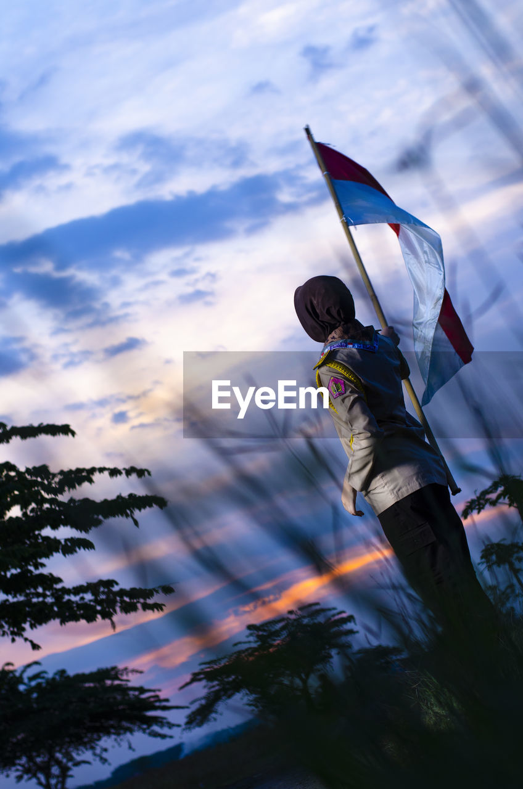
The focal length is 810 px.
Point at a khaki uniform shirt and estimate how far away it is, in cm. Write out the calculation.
Pixel: (377, 423)
Endpoints: (349, 341), (403, 497)
Size in the image = sqrt((403 - 349)**2 + (497 - 341)**2) = 165 px
True size ~ 58.3 cm
Depth = focal length * true size / size in the image = 810 * 58.3 / 165 = 286.2 cm
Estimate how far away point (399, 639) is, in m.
1.252
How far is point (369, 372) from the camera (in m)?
2.940
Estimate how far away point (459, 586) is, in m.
1.275
